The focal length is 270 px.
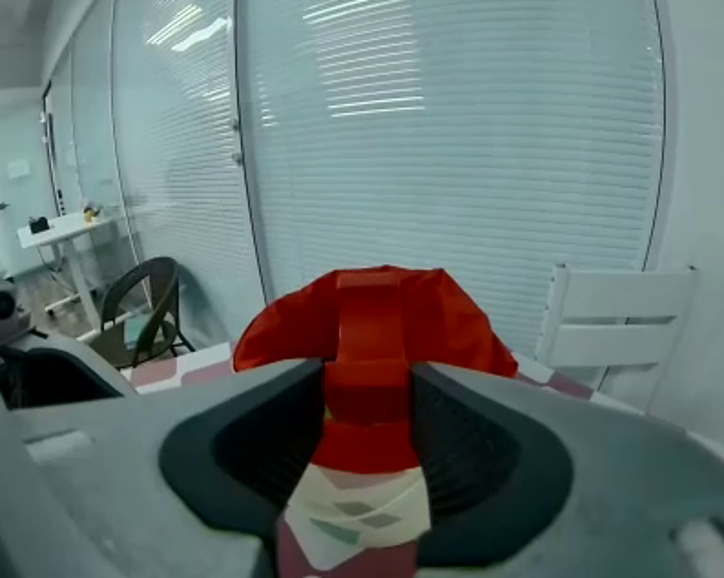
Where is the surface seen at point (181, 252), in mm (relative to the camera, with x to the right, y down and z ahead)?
(-840, -139, 1156)

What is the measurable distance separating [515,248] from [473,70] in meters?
0.40

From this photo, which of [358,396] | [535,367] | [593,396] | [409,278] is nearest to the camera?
[358,396]

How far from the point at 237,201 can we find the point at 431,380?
927 mm

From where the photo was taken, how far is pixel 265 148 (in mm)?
726

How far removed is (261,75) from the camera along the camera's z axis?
2.037 feet

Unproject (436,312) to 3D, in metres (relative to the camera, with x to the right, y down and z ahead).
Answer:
(0.064, 0.022, 0.236)

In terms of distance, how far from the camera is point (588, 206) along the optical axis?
0.45 m

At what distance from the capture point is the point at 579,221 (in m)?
0.47

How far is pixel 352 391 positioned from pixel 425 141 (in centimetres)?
58.2

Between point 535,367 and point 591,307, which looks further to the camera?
point 591,307

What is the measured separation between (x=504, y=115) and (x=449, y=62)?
0.541 feet

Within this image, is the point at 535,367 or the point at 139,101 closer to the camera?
the point at 535,367

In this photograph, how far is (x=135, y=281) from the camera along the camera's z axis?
1194mm

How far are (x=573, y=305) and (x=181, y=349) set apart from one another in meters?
1.69

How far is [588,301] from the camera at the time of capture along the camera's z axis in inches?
18.52

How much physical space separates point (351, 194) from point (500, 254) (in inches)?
15.60

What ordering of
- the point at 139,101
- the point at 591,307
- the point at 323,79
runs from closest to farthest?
1. the point at 591,307
2. the point at 323,79
3. the point at 139,101

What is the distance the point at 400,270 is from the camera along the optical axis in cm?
26.8

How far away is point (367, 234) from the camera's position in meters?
0.71

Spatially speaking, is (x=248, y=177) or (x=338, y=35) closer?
(x=338, y=35)

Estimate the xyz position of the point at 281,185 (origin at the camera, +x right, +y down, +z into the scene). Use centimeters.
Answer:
(-24.1, -30.0, 75.7)

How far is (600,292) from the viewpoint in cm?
45.5
